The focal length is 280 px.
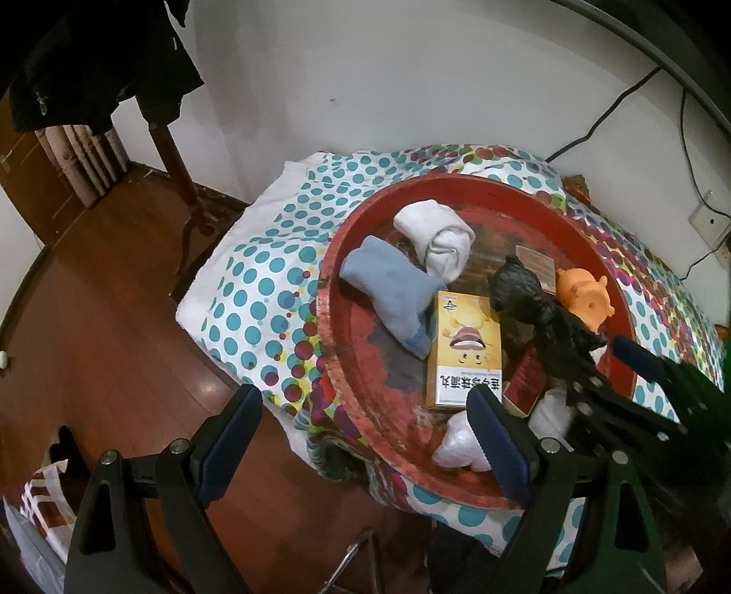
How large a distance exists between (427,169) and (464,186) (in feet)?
0.54

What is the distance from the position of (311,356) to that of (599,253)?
1.284 feet

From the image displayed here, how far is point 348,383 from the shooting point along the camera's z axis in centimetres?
17.4

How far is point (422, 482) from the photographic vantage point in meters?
0.14

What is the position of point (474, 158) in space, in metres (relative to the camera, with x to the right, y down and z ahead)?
(0.159, -0.219, 0.344)

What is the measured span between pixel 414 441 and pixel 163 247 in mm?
1409

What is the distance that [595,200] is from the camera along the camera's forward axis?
0.35 m

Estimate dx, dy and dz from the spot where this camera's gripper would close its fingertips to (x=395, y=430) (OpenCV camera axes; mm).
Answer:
(23, 54, 63)

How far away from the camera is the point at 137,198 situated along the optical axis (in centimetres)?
129.3

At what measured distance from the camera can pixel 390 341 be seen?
0.23 meters

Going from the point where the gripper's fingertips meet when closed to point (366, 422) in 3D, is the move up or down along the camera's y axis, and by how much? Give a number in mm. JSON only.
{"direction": "down", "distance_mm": 33}

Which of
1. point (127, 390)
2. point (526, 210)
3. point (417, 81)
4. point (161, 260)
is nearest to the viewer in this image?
point (526, 210)

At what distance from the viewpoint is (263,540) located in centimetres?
59.6

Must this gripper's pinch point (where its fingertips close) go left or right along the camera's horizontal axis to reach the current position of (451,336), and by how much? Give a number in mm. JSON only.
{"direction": "right", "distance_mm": 62}

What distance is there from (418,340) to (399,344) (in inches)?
0.98

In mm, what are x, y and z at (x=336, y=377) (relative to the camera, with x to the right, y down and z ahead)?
(-17, 42, 173)

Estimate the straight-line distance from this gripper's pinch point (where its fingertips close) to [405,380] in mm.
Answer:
90

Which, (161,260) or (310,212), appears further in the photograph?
(161,260)

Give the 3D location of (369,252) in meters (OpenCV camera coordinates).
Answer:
(0.004, -0.043, 0.209)

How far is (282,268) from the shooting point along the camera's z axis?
0.38m

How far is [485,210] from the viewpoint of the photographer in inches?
12.13

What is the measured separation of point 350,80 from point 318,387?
56.0cm

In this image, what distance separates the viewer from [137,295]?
974 mm

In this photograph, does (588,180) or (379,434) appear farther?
(588,180)

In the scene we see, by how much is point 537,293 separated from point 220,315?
15.21 inches

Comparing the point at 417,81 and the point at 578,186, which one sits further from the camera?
the point at 417,81

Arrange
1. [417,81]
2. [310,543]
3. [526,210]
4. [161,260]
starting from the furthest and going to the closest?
[161,260] > [310,543] > [417,81] > [526,210]
